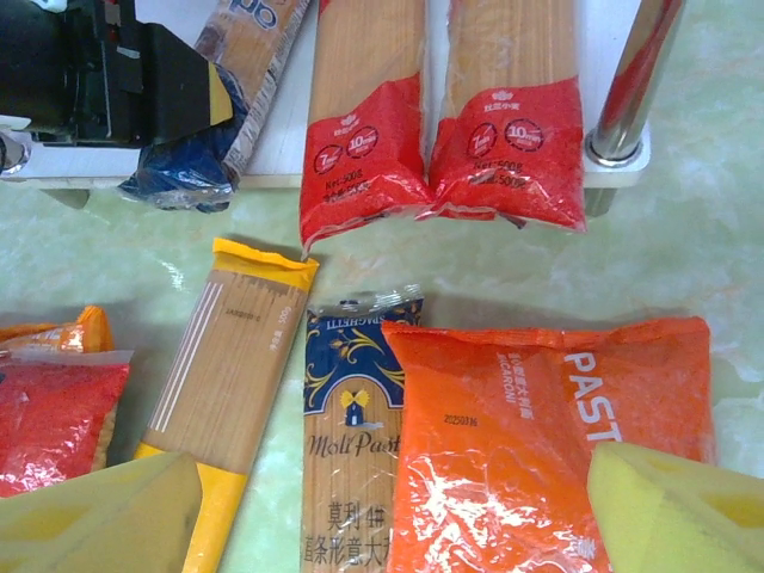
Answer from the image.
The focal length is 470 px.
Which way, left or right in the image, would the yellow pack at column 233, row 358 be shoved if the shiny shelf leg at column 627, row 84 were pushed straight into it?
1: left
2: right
1
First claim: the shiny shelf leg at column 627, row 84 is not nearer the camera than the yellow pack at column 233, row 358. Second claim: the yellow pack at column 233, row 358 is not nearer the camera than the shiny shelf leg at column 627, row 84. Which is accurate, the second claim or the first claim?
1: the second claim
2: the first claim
1
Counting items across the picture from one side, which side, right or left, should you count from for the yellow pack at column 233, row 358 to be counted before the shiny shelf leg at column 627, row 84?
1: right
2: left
2
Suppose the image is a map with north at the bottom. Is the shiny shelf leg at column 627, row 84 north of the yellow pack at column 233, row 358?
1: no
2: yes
1
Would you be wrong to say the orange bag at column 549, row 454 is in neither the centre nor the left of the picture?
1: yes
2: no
2
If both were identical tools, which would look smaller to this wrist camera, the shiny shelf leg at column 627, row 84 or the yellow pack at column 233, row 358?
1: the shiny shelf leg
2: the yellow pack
2
